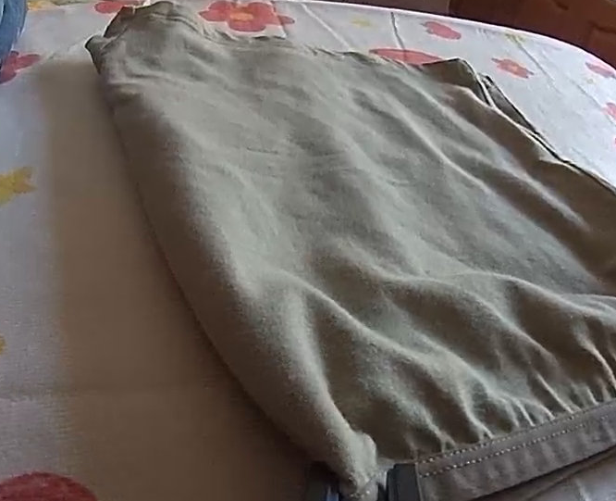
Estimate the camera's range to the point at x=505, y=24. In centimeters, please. 184.5 cm
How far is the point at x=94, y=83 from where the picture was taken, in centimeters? 27.0 cm
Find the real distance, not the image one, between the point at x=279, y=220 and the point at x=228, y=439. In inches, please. 2.9 in
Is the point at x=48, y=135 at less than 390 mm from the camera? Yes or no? Yes
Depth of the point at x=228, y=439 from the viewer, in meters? 0.133 m
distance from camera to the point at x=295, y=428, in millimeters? 124 mm
